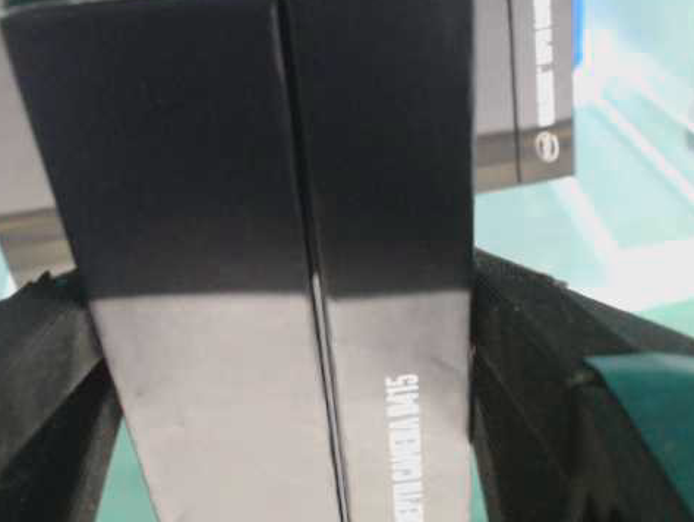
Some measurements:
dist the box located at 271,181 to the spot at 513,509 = 5.5 centimetres.
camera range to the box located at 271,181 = 11.4 centimetres.
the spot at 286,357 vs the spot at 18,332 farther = The spot at 286,357.
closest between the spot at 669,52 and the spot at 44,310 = The spot at 44,310.
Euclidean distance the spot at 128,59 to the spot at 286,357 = 5.0 centimetres.
